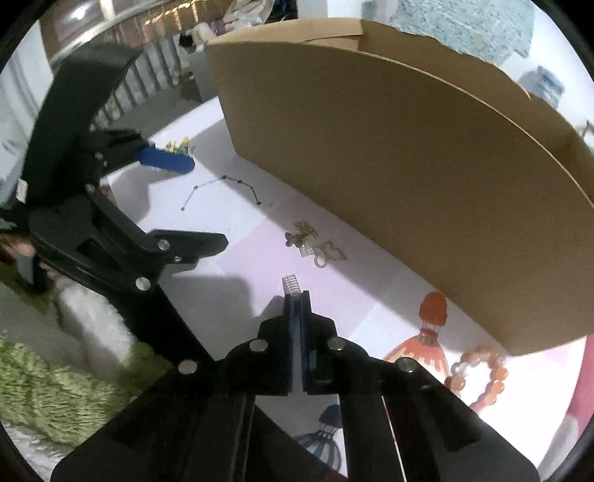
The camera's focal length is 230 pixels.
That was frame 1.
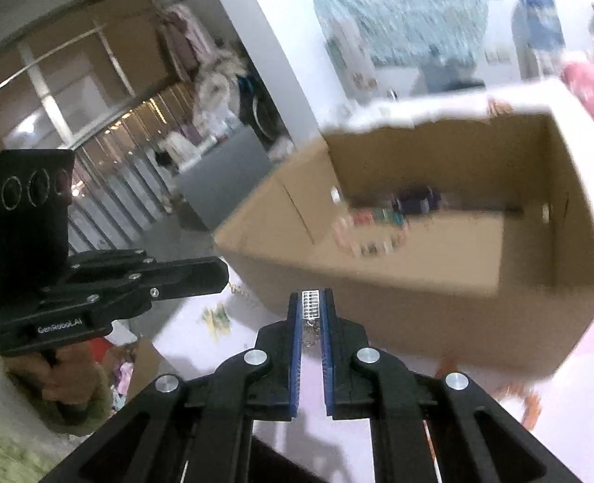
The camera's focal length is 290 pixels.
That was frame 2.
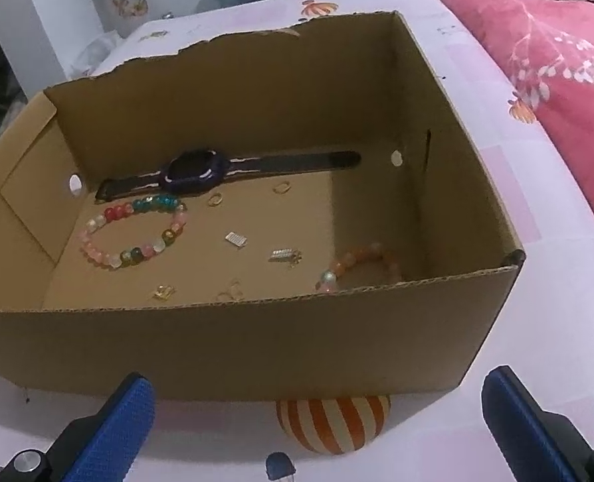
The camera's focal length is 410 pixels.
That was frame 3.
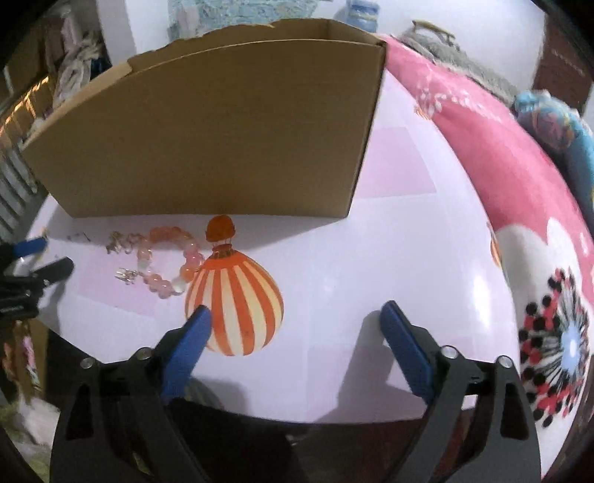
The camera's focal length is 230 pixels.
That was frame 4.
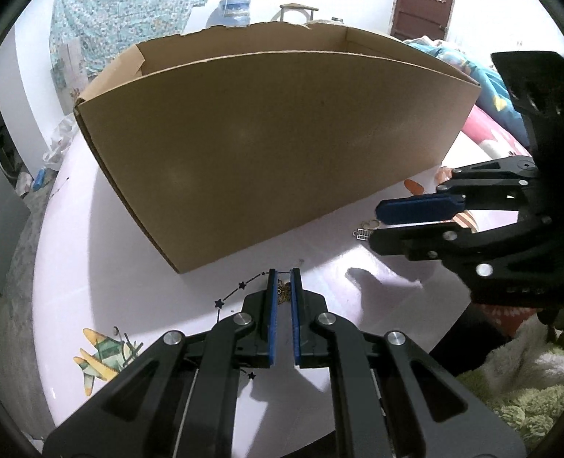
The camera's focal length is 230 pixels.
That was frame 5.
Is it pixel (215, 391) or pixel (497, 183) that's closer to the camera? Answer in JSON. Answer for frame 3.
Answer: {"result": "pixel (215, 391)"}
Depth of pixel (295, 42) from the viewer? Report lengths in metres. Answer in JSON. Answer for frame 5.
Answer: {"result_m": 0.222}
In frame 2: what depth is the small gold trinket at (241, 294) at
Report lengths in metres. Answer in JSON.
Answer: {"result_m": 0.372}
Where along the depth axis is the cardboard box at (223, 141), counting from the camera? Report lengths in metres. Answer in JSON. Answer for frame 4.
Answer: {"result_m": 0.100}
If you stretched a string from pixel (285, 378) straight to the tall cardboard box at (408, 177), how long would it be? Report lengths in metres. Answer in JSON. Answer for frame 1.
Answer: {"result_m": 0.090}
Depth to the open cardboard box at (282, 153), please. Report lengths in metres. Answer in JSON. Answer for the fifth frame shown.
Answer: {"result_m": 0.090}
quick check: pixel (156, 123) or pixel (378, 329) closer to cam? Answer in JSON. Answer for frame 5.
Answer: {"result": "pixel (156, 123)"}
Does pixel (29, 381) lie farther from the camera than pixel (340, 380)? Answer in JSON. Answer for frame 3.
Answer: {"result": true}
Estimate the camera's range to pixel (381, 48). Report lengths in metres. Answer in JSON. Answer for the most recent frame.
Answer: {"result_m": 0.201}
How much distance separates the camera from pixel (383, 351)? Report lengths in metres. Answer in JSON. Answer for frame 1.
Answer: {"result_m": 0.112}
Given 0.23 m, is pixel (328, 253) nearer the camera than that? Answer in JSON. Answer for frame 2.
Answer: {"result": false}
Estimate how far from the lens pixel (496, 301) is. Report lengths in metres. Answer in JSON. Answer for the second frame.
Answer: {"result_m": 0.115}
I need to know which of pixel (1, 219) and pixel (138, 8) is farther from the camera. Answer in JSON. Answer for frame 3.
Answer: {"result": "pixel (138, 8)"}
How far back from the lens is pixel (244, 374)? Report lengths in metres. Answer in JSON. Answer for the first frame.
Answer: {"result_m": 0.064}
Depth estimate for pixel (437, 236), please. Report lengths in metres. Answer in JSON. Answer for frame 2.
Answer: {"result_m": 0.291}
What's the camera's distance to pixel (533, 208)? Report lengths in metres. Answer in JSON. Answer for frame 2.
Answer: {"result_m": 0.242}
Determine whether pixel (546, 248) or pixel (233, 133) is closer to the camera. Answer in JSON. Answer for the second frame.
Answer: {"result": "pixel (546, 248)"}
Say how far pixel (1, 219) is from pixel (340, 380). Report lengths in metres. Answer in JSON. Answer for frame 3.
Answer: {"result_m": 0.256}
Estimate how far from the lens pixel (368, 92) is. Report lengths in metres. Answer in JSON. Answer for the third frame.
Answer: {"result_m": 0.295}
